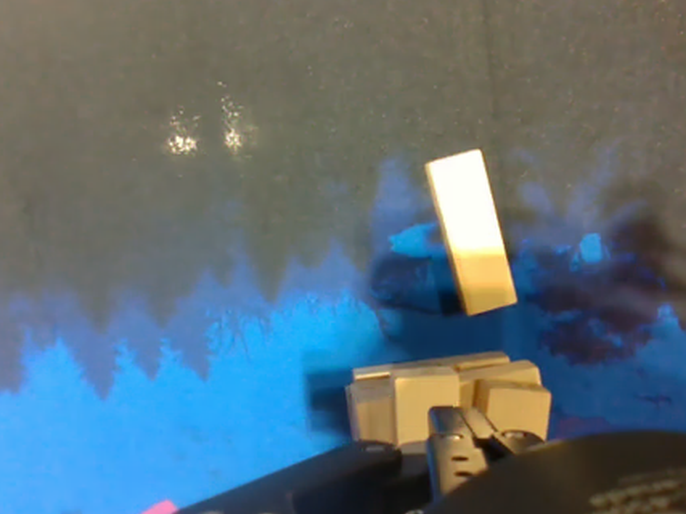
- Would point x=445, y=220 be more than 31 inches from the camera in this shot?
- no
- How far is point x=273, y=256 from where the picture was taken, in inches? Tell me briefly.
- Point x=273, y=256 sits 13.8 inches from the camera.
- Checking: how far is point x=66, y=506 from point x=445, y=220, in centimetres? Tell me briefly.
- The 3D distance between point x=66, y=506 and point x=445, y=220 comes to 23.2 centimetres.
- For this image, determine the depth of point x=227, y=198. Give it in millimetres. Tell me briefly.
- Seen from the camera, point x=227, y=198 lies at a depth of 348 millimetres.
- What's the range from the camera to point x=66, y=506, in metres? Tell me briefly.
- Point x=66, y=506 is at a depth of 0.356 metres.
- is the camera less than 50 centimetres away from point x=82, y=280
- yes
